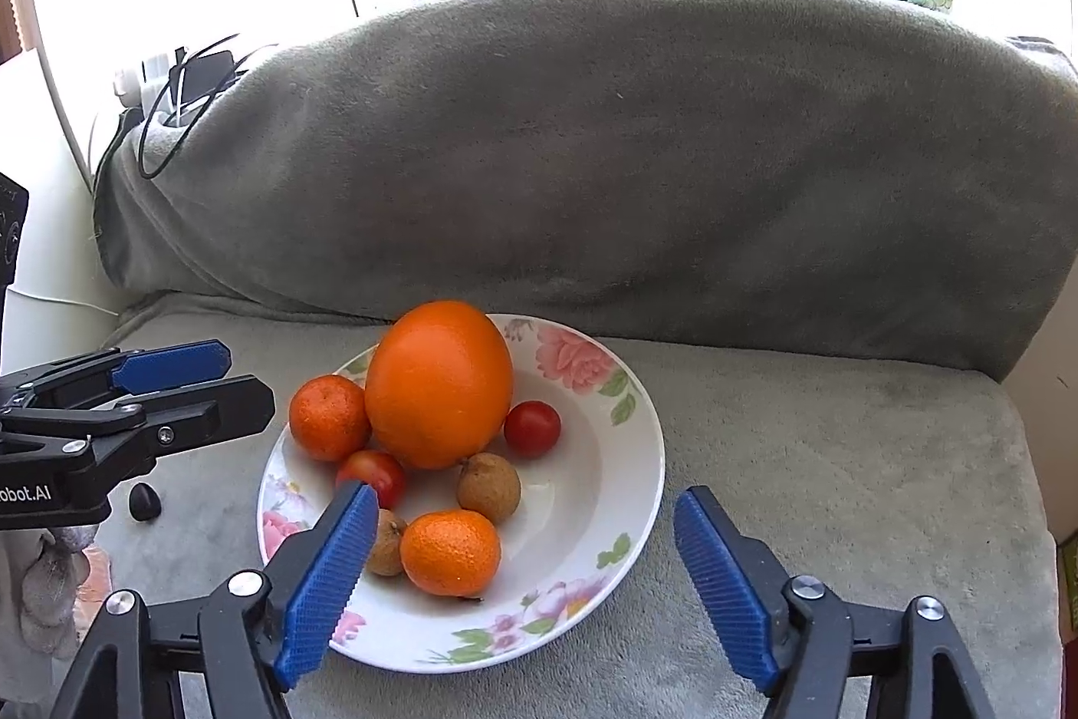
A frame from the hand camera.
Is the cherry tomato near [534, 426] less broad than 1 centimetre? No
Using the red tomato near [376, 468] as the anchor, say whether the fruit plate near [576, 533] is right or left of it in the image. Right
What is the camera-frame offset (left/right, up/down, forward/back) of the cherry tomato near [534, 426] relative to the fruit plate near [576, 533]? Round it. Left by 2 centimetres, up by 4 centimetres, forward by 3 centimetres
